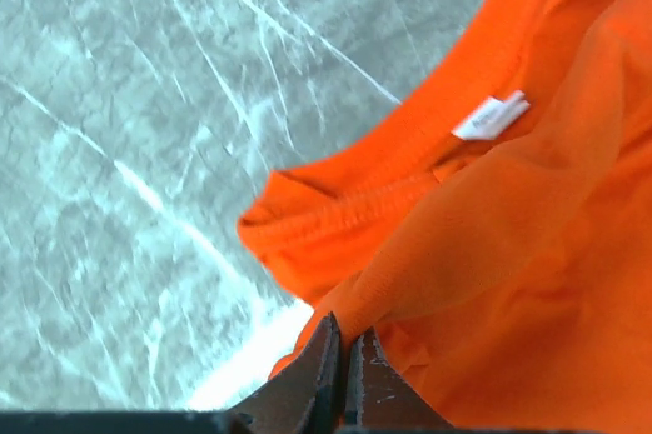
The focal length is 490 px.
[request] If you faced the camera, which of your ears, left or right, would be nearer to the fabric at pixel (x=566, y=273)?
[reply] left
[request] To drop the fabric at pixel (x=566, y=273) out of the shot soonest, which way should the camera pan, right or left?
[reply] left
